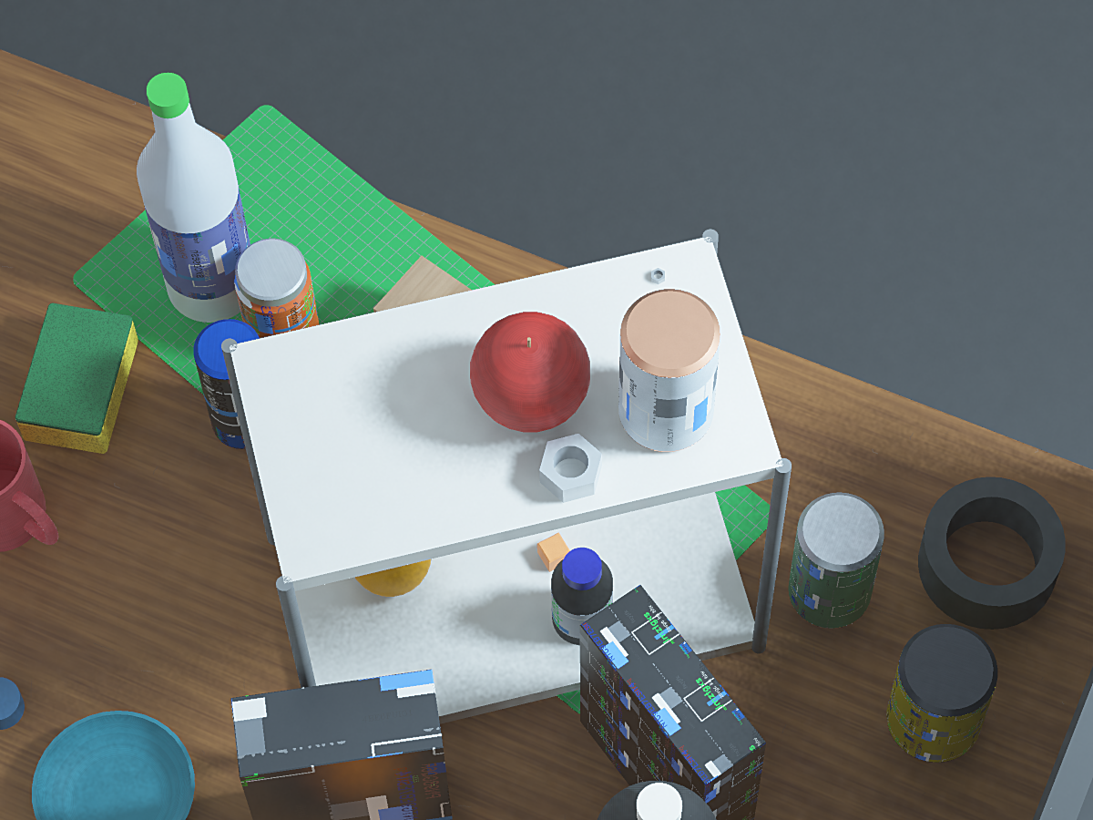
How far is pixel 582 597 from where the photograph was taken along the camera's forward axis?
227.3 centimetres

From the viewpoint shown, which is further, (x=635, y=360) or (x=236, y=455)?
(x=236, y=455)

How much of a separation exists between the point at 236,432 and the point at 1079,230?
1.185 m

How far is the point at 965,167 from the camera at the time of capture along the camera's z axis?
3.268 metres

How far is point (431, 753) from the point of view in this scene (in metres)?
2.126

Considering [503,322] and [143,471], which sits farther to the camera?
[143,471]

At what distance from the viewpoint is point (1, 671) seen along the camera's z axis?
236.0cm

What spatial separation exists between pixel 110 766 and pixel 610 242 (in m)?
1.099

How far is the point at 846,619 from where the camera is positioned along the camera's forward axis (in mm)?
2349

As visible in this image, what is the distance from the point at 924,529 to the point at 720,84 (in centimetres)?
103.0

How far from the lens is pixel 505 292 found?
6.958 feet

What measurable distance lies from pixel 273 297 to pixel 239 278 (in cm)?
3.3

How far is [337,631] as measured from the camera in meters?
2.353

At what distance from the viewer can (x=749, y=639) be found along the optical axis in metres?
2.345

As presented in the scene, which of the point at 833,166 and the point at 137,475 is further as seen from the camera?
the point at 833,166

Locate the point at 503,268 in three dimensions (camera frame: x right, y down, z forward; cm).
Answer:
(-3.6, -11.9, 251.4)

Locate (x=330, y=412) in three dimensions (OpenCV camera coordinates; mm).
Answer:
(-151, 2, 2081)
